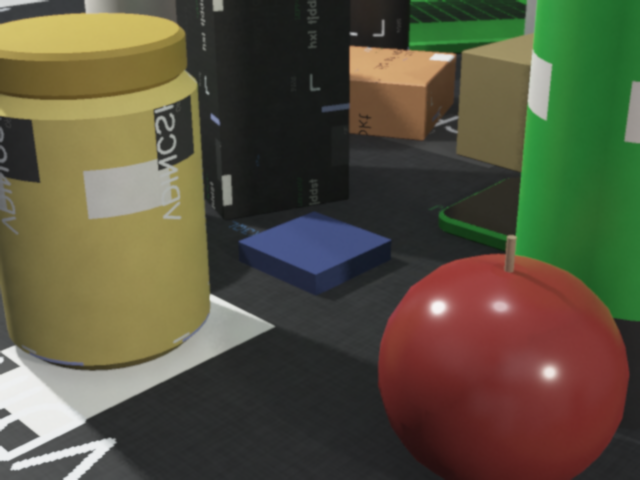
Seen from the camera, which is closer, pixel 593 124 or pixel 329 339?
pixel 593 124

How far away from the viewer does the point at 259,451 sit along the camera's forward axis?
29.1 cm

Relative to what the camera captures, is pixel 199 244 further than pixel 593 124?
Yes

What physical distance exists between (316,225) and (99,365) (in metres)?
0.138

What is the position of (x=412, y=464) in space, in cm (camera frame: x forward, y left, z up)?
(28.4, -2.9, -6.9)

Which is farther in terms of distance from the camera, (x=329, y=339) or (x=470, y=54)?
(x=470, y=54)

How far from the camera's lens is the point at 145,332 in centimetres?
32.7

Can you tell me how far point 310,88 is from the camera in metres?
0.453

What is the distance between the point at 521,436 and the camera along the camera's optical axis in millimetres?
238

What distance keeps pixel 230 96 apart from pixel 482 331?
233mm

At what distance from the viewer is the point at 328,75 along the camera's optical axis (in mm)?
454

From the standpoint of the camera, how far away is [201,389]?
0.323 metres

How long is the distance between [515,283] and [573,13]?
80 mm

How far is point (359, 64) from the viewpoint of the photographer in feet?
2.007

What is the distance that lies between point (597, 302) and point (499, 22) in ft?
2.134

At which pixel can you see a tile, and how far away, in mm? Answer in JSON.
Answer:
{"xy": [314, 252], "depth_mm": 403}

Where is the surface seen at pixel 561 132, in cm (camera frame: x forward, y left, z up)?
(27.8, -7.3, 3.2)

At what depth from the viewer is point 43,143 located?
29.3 cm
